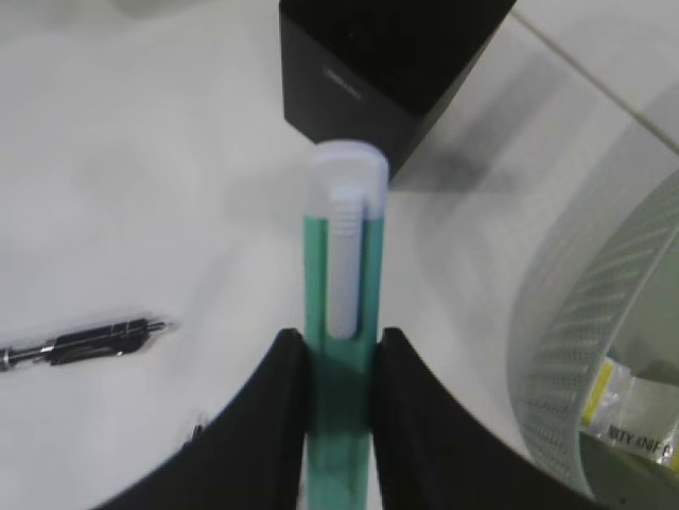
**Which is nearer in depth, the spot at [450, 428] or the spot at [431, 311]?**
the spot at [450, 428]

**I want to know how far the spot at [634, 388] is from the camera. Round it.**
~28 centimeters

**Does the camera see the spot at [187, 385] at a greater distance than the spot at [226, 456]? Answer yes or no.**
yes

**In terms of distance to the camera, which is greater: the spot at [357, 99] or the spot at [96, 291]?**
the spot at [96, 291]

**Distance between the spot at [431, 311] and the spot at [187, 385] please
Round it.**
~14 centimeters

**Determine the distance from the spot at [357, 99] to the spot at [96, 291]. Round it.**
~17 centimeters

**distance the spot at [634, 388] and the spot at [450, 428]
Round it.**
~25 centimeters

